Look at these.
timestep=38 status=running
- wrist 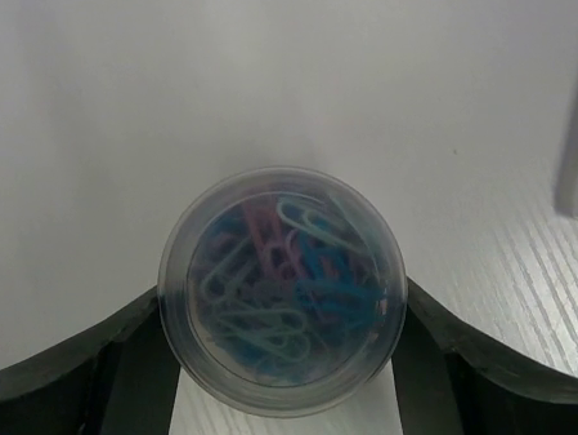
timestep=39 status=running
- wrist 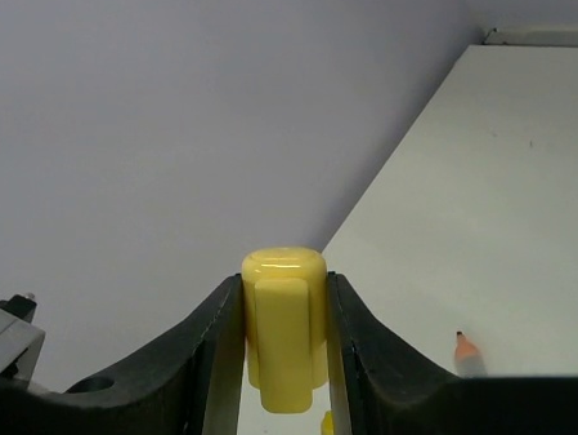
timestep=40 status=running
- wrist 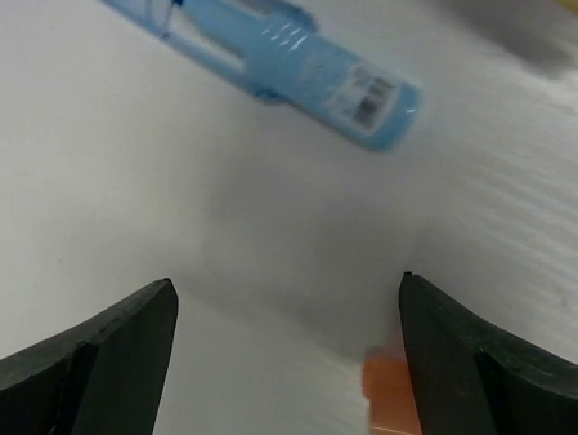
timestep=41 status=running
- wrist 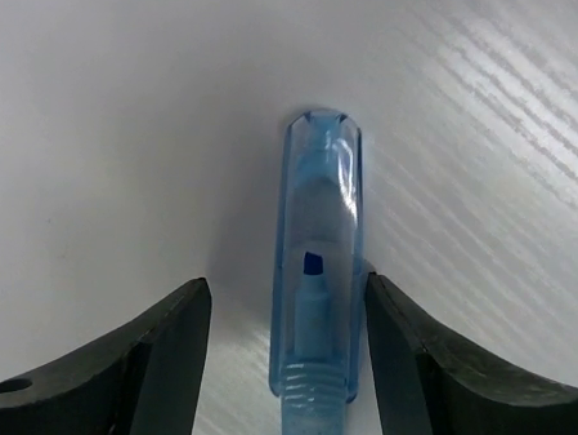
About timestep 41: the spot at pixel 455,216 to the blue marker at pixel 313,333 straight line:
5.2 cm
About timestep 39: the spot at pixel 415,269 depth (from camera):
55.6 cm
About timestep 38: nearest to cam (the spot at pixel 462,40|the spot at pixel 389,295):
the spot at pixel 389,295
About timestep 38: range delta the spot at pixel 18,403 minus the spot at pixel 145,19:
-12.1 cm
